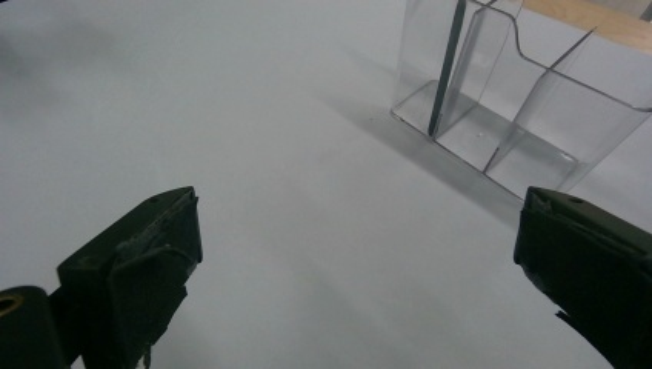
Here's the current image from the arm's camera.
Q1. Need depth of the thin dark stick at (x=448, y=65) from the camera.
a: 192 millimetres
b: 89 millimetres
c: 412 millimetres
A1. a

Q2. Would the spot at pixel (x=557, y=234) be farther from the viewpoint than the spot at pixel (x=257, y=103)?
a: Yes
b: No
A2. b

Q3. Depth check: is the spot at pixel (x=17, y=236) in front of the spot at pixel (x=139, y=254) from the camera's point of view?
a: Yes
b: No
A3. b

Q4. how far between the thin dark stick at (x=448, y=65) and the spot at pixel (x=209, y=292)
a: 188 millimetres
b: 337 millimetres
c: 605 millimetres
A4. a

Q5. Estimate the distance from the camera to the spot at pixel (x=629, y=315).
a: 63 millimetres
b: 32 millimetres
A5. a

